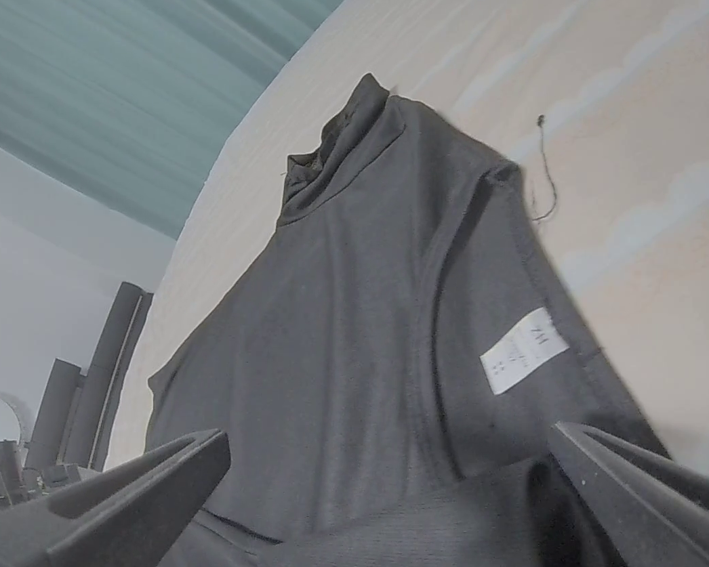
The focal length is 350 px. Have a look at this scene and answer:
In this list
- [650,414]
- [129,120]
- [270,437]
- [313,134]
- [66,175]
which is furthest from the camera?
[66,175]

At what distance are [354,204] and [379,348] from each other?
0.421 ft

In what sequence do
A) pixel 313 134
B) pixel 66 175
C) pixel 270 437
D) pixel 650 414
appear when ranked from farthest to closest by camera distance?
pixel 66 175 > pixel 313 134 > pixel 270 437 > pixel 650 414

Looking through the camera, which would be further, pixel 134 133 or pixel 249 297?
pixel 134 133

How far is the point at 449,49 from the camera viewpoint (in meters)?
0.261

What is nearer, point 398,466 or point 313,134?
point 398,466

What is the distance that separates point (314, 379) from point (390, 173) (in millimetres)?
152

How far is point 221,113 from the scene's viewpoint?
167.2 centimetres

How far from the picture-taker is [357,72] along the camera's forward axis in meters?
0.430

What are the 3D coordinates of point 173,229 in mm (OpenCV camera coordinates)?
(-1357, -381, 2449)

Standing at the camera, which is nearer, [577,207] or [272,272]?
[577,207]

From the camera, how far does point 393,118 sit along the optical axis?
0.897 feet

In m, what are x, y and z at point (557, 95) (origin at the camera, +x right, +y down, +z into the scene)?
(0.108, -0.100, 0.154)

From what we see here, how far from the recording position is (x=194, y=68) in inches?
57.13

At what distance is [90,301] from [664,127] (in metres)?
2.760

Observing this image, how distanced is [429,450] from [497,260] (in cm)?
8.6

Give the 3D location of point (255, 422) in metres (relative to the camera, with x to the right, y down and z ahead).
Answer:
(-0.075, 0.105, 0.255)

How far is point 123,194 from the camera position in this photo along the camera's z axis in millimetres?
2129

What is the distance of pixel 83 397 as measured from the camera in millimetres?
1805

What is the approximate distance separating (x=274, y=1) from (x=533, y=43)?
1.528 metres

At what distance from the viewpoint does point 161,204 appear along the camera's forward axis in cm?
223.3

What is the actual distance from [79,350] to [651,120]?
2.724m

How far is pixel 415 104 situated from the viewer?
0.227 m
